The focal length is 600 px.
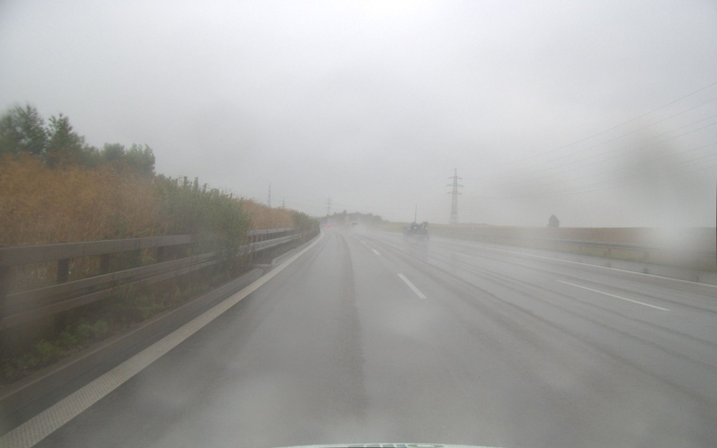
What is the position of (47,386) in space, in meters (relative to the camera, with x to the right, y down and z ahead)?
(-2.86, 1.43, 5.44)

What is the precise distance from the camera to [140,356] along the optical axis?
6.82m

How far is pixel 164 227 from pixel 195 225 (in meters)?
0.87

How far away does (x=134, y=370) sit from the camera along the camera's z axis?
6.23 meters

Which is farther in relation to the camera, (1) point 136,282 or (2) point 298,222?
(2) point 298,222

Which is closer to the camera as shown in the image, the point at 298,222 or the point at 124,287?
the point at 124,287

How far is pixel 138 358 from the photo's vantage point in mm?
6798

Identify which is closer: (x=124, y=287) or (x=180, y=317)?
(x=124, y=287)

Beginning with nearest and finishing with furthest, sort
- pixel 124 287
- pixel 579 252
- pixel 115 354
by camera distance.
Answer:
pixel 115 354
pixel 124 287
pixel 579 252

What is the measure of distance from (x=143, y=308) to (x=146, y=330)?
109 cm

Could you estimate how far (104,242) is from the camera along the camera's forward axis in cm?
963

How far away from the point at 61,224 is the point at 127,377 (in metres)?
2.80

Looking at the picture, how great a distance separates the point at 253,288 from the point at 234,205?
354 centimetres

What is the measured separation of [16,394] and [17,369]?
2.35 ft

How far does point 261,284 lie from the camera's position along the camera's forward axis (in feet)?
49.0

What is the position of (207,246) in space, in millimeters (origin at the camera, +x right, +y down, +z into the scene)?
(-3626, 576, 13920)

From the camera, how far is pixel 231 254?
15769 millimetres

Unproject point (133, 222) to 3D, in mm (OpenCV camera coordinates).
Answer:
(-3821, 29, 9992)

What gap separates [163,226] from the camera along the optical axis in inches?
488

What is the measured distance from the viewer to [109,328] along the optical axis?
7.45 metres

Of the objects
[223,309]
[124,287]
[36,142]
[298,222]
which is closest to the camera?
[124,287]

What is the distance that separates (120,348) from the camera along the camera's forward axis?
705cm

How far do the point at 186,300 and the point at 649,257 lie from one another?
914 inches
